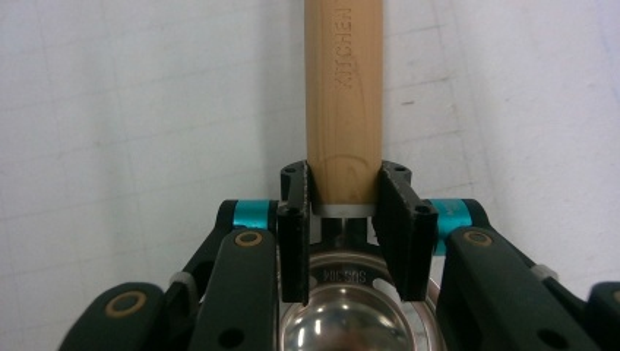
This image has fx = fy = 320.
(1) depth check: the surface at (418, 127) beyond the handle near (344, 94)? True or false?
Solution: True.
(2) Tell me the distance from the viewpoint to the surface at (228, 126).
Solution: 4.4 inches.
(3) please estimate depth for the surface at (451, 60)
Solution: 4.4 inches.
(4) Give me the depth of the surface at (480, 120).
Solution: 4.4 inches.
